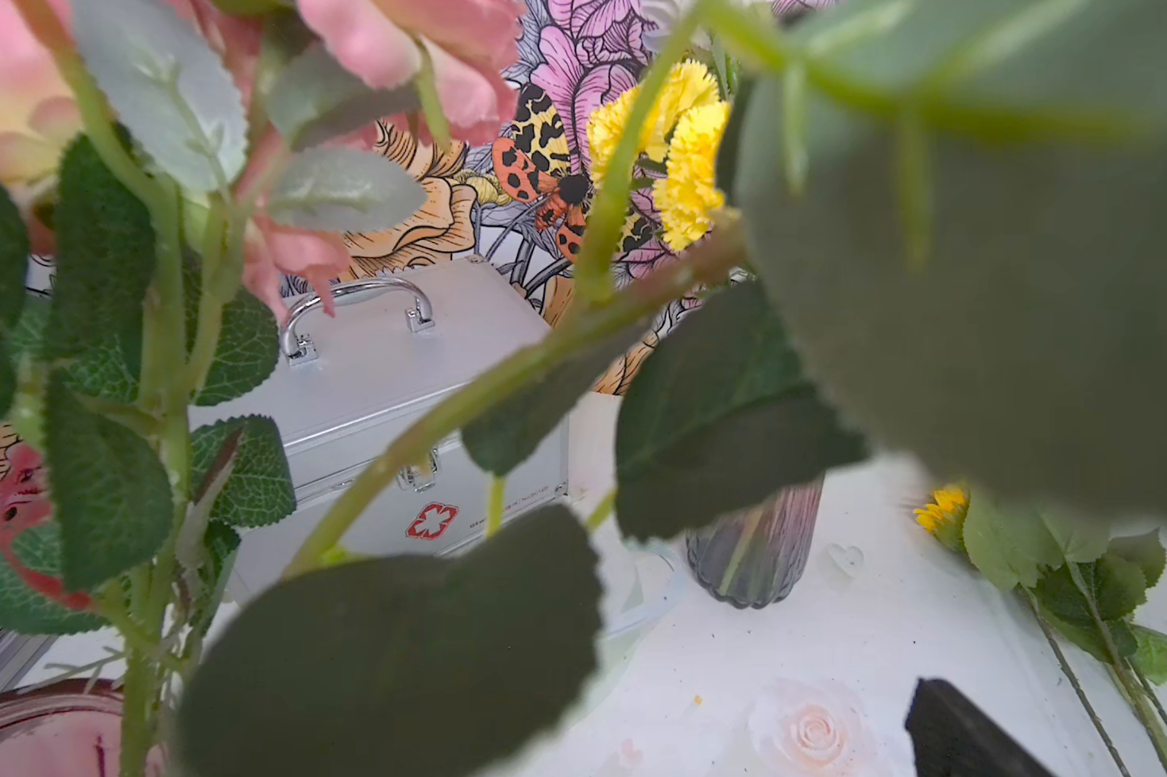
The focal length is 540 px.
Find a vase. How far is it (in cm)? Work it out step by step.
Location: (745, 555)
Opposite edges: (698, 583), (812, 531)
Size in the image = sqrt((812 - 698)^2 + (583 - 531)^2) = 125 px
Physical size: about 10.4 cm
Distance = focal length * physical size / size in the image = 540 * 10.4 / 125 = 44.9 cm
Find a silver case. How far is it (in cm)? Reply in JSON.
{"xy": [342, 402], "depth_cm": 33.8}
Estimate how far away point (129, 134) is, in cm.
8.8
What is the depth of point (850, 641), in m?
0.440
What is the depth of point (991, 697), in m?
0.421
